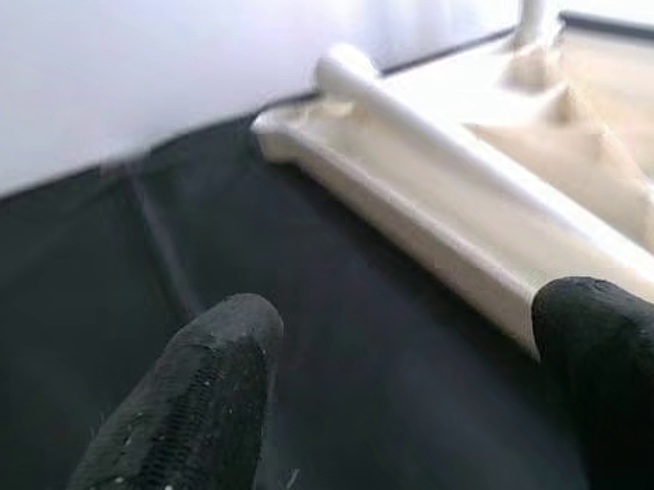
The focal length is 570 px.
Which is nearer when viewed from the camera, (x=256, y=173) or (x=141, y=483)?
(x=141, y=483)

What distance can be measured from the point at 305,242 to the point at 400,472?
0.19 metres

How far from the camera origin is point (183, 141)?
59.3 centimetres

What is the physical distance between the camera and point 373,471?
0.24 metres

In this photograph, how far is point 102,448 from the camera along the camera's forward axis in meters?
0.06

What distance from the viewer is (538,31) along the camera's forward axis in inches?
24.73

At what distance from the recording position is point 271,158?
52.1 centimetres

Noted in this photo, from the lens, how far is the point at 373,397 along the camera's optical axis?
274 mm

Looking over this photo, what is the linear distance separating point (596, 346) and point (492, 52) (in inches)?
22.11

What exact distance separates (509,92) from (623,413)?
1.715 ft

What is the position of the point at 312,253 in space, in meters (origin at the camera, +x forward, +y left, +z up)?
(0.384, 0.009, -0.005)

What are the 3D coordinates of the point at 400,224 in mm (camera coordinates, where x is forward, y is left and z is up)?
(376, -49, 14)

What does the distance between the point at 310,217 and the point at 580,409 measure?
34.8 cm

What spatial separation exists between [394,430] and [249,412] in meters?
0.19

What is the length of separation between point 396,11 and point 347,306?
0.44 meters

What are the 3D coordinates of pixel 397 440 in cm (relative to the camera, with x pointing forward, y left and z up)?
(25.1, -3.2, -8.7)

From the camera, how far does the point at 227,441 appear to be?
7.0cm

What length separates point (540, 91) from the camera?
0.54 m

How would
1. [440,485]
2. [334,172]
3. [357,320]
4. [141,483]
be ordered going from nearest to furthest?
1. [141,483]
2. [440,485]
3. [357,320]
4. [334,172]

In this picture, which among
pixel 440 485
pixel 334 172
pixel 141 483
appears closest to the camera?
pixel 141 483

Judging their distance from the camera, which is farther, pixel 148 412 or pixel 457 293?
pixel 457 293

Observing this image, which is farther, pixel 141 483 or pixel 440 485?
pixel 440 485

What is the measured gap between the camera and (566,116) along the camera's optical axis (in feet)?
1.63
